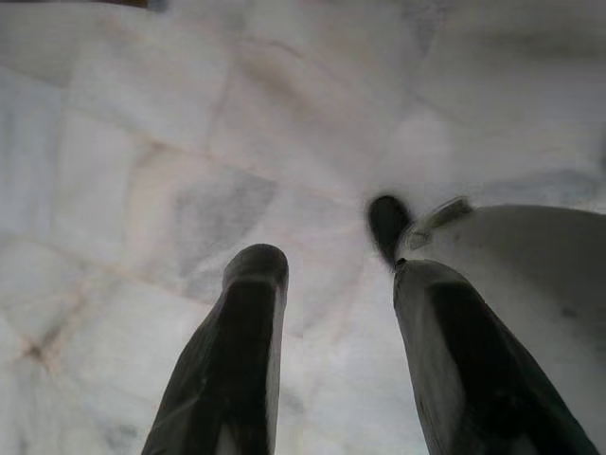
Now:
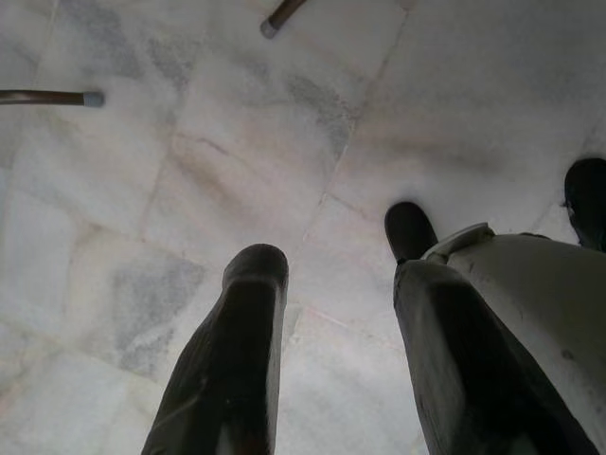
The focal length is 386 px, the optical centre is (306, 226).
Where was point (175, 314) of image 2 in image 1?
[243, 235]
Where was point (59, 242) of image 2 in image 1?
[118, 163]
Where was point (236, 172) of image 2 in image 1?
[311, 77]
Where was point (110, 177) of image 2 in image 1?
[173, 90]
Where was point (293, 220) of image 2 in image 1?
[373, 126]
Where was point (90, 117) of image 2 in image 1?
[151, 25]
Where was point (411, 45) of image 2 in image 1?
out of view
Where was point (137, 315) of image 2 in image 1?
[202, 238]
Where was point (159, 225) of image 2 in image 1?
[226, 139]
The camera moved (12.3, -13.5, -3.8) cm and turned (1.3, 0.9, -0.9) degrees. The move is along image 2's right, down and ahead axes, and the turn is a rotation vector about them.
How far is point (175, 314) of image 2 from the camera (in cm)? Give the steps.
Match in image 1: (243, 235)
Lens distortion: small
Corrected for the turn = (243, 235) rotated by (-1.3, -0.9, 0.9) degrees = (237, 243)
Parallax in y = 243 − 314 = -71 px
Pixels from centre = 243 − 226 = 17 px
Depth = (focal length × move down − pixels from centre × move ahead) ÷ parallax = (386 × (-13.5) − 17 × (-3.8)) ÷ (-71) = (-5211 − (-64.6)) ÷ (-71) = -5146.4 ÷ (-71) = 72.5 cm
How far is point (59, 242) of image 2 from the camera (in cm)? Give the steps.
Match in image 1: (118, 163)
Lens distortion: small
Corrected for the turn = (118, 163) rotated by (-1.3, -0.9, 0.9) degrees = (112, 169)
Parallax in y = 169 − 242 = -73 px
Pixels from centre = 169 − 226 = -57 px
Depth = (focal length × move down − pixels from centre × move ahead) ÷ parallax = (386 × (-13.5) − (-57) × (-3.8)) ÷ (-73) = (-5211 − 216.6) ÷ (-73) = -5427.6 ÷ (-73) = 74.4 cm
